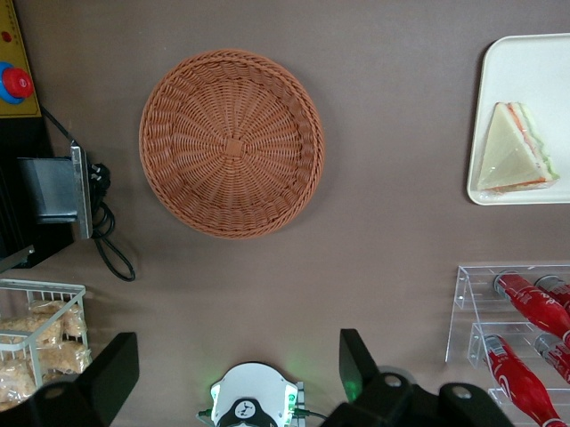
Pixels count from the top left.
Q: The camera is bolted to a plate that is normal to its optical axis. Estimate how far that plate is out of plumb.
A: ~72 deg.
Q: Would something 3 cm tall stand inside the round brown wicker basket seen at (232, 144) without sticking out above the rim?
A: Yes.
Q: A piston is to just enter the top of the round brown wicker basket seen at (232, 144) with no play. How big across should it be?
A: ~27 cm.
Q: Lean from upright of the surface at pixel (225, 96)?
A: ~89 deg.
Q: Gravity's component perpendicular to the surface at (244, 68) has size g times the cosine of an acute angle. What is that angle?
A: ~60 deg.
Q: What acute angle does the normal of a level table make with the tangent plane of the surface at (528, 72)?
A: ~90 deg.
